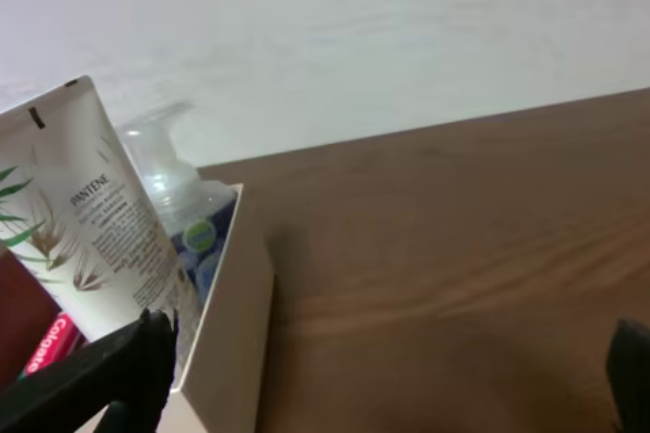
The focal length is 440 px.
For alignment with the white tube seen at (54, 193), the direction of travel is left.
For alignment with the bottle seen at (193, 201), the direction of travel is left.
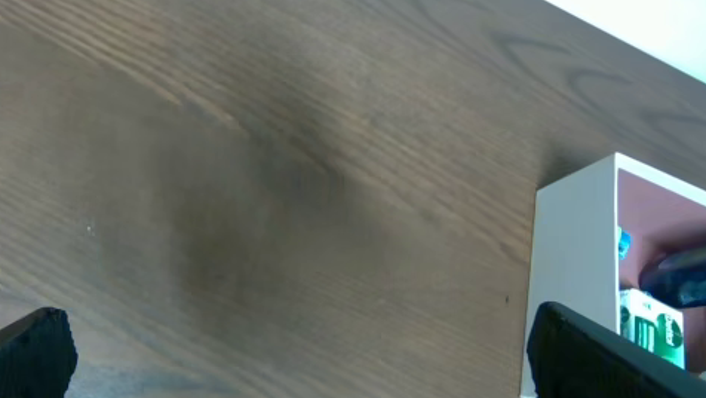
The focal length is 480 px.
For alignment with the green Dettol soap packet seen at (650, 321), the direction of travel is right.
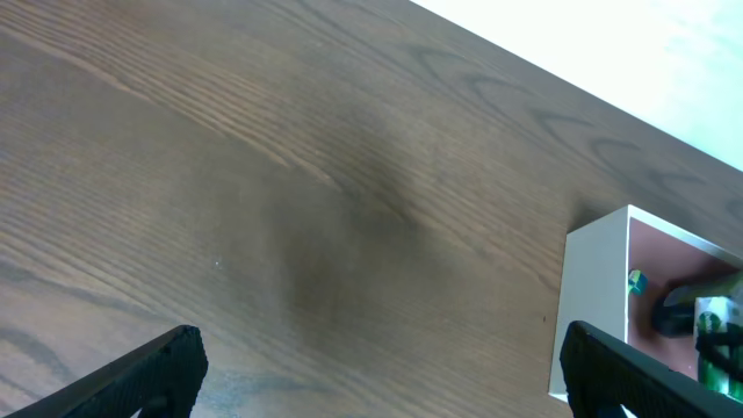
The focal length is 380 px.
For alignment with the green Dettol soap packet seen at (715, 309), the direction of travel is right.
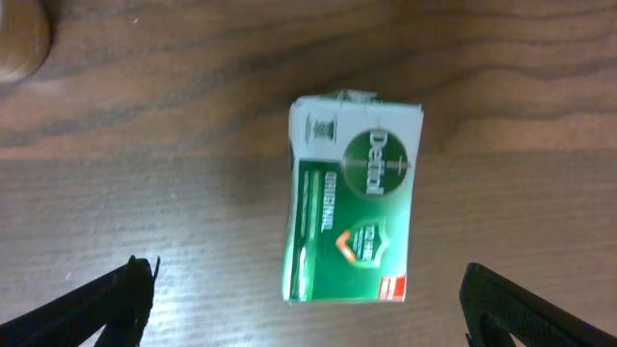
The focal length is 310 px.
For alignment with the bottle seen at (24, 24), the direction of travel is left.
